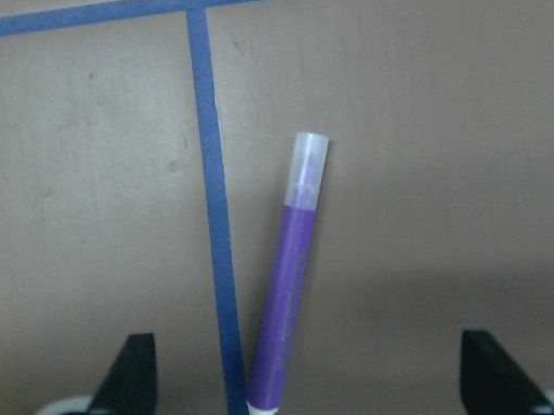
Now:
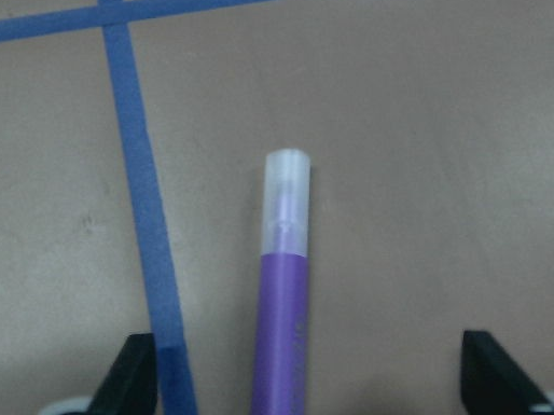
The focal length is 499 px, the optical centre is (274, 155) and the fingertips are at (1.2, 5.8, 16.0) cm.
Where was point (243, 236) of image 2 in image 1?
[275, 186]
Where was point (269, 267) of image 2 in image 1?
[287, 216]
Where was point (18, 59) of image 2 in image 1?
[127, 36]
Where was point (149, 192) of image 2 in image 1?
[214, 148]
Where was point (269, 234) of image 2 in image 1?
[290, 192]
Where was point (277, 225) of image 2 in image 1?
[296, 188]
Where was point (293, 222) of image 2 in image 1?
[308, 187]
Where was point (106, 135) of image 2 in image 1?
[186, 102]
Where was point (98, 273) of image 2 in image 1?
[179, 201]
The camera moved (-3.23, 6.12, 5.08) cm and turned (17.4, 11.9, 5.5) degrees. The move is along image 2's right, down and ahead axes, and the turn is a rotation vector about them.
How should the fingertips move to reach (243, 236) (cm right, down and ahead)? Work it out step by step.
In image 1: (275, 186)
Lens distortion: small
Corrected for the turn = (275, 186) rotated by (-17.4, -11.9, -5.5) degrees = (177, 354)
Disparity in y = 354 - 236 = 118 px
Pixels from centre = 354 - 155 = 199 px
Depth = (focal length × move down - pixels from centre × move ahead) / disparity = (499 × 6.12 - 199 × 5.08) / 118 = (3053.88 - 1010.92) / 118 = 2042.96 / 118 = 17.3 cm
Right of the camera = (x - centre x) × depth / focal length = (243 - 274) × 17.3 / 499 = -1.1 cm
Down from the camera = (y - centre y) × depth / focal length = (236 - 155) × 17.3 / 499 = 2.8 cm
Offset = (right, down, depth) - fingertips = (-1.1, 2.8, 17.3) - (1.2, 5.8, 16.0) = (-2.3, -3.0, 1.3) cm
Would the fingertips close on that exact spot? no
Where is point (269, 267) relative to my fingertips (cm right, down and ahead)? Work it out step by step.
In image 1: (287, 216)
Lens distortion: small
Corrected for the turn = (287, 216) rotated by (-17.4, -11.9, -5.5) degrees = (192, 387)
Disparity in y = 387 - 267 = 120 px
Pixels from centre = 387 - 155 = 232 px
Depth = (focal length × move down - pixels from centre × move ahead) / disparity = (499 × 6.12 - 232 × 5.08) / 120 = (3053.88 - 1178.56) / 120 = 1875.32 / 120 = 15.6 cm
Right of the camera = (x - centre x) × depth / focal length = (269 - 274) × 15.6 / 499 = -0.2 cm
Down from the camera = (y - centre y) × depth / focal length = (267 - 155) × 15.6 / 499 = 3.5 cm
Offset = (right, down, depth) - fingertips = (-0.2, 3.5, 15.6) - (1.2, 5.8, 16.0) = (-1.4, -2.3, -0.4) cm
Would the fingertips close on that exact spot? no
